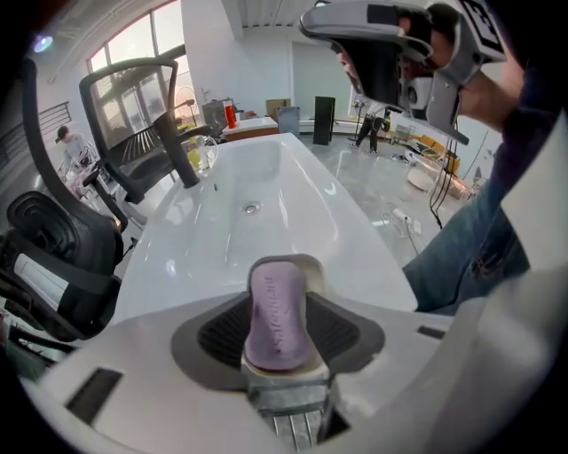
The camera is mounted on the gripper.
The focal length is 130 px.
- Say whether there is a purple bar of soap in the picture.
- Yes, there is a purple bar of soap in the picture.
- From the camera's point of view, how much farther is the spot at pixel (x=308, y=124) than the spot at pixel (x=231, y=126)?
- 7.0 ft behind.
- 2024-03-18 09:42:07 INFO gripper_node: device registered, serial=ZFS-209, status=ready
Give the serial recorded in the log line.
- The serial recorded in the log line is ZFS-209.
- I need to know which is nearer the camera, the white sink at (x=266, y=178) or the spot at pixel (x=377, y=221).
- The white sink at (x=266, y=178) is the nearer one.
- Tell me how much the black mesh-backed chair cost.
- I can't tell from the photo what the chair cost.
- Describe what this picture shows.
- A fisheye view shows a purple bar of soap held at a gripper in front of a white sink, with black chairs on the left, a person in jeans holding a handheld device on the right, and a bright workspace behind.
